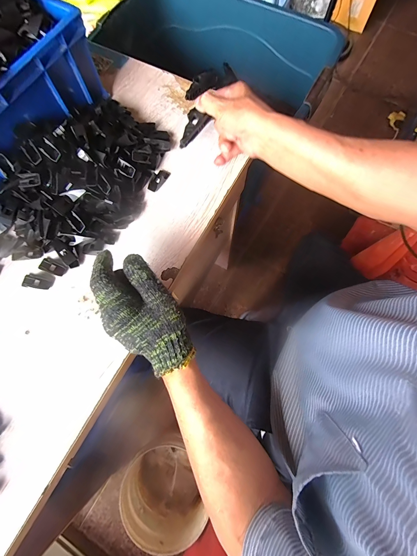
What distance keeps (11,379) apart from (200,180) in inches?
15.27

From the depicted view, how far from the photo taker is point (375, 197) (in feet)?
1.008

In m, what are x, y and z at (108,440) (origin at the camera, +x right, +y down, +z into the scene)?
(-0.347, 0.566, 0.891)

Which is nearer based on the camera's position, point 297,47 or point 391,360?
point 391,360

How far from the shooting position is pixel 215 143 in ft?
1.401

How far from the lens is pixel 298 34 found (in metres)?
0.635

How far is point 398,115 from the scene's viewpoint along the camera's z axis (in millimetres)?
1377

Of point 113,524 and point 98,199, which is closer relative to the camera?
point 98,199

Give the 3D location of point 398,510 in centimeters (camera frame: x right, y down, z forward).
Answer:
(12.9, 15.8, 17.4)

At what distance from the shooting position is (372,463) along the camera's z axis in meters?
0.207

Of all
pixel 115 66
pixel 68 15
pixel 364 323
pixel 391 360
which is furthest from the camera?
pixel 115 66

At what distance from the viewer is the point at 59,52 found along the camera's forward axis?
0.366 metres

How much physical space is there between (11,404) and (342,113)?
6.408 feet

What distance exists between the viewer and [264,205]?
1.117m

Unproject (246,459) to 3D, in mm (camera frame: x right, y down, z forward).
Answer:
(44, 214, 303)

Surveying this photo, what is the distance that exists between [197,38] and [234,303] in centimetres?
92.4

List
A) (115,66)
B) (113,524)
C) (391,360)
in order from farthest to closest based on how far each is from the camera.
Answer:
1. (113,524)
2. (115,66)
3. (391,360)

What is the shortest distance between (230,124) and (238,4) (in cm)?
57.7

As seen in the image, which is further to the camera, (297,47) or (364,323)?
(297,47)

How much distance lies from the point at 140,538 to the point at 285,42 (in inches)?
54.84

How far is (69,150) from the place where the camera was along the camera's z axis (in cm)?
37.5

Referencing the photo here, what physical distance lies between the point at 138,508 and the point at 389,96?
7.585 feet

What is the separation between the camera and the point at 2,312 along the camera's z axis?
361 mm
